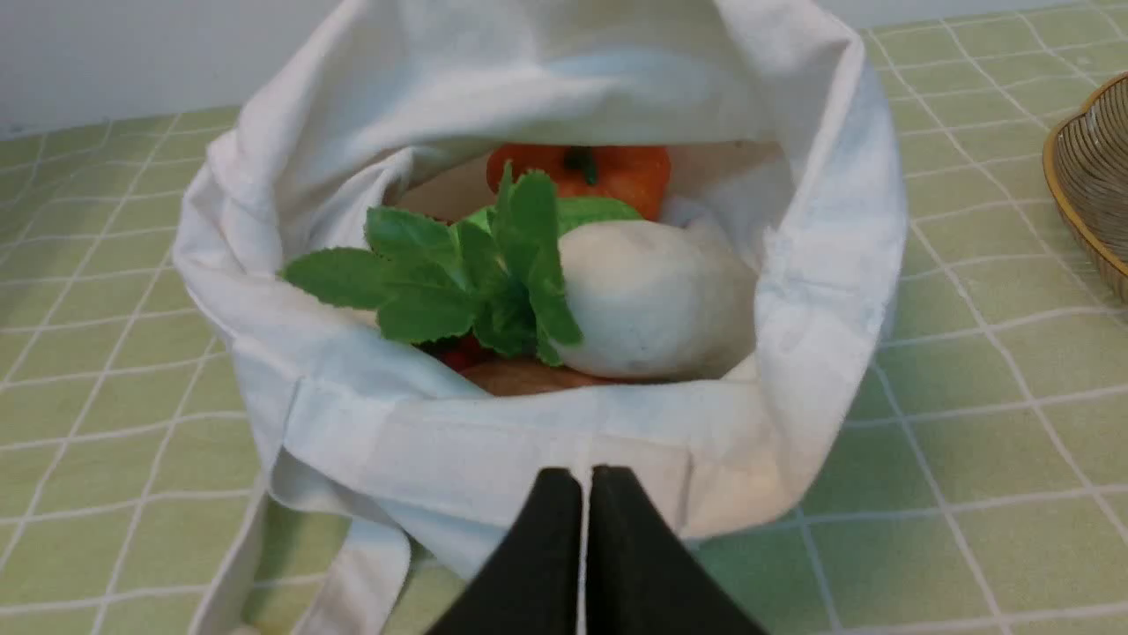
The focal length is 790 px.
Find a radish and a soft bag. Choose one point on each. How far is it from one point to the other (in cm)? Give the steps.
Radish: pixel (656, 295), depth ≈ 22.3 cm
Soft bag: pixel (546, 441), depth ≈ 19.3 cm
Offset across the image ≈ 4.8 cm
Depth offset = 22.3 - 19.3 = 3.0 cm
Total distance = √(offset across the image² + depth offset²) = √(4.8² + 3.0²) = 5.7 cm
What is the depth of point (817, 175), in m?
0.18
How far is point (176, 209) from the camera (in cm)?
45.2
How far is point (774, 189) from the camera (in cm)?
29.7
